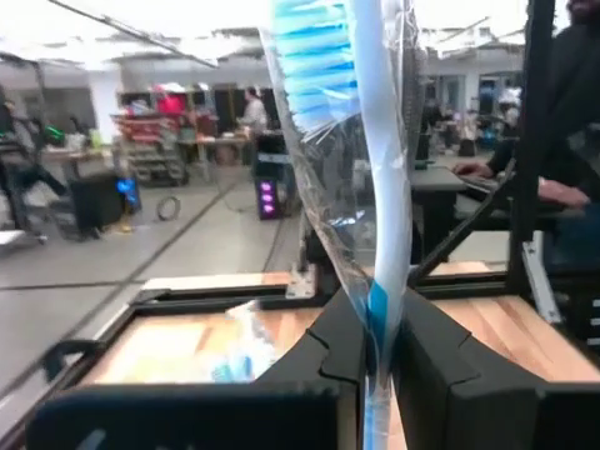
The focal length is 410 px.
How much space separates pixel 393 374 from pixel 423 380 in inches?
0.86

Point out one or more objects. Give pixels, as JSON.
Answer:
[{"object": "wrapped toothbrush", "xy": [365, 149]}]

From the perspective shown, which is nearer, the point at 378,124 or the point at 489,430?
the point at 489,430

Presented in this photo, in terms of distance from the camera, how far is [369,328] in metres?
0.087

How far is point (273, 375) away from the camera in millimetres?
61

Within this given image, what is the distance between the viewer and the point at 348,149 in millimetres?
93

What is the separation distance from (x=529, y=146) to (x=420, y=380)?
2.258 feet

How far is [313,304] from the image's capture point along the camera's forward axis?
2.421 ft

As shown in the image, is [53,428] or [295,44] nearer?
[53,428]

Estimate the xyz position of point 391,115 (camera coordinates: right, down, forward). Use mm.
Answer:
(20, -23, 85)

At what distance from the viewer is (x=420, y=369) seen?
69 mm

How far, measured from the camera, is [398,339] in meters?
0.083

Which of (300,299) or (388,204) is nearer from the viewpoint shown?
(388,204)

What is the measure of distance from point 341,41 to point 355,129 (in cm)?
1.8

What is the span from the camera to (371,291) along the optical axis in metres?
0.088

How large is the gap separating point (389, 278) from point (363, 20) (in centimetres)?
5.3

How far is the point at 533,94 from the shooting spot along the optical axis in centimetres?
60.4

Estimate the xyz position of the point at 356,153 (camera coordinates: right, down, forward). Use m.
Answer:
(0.013, -0.017, 0.093)
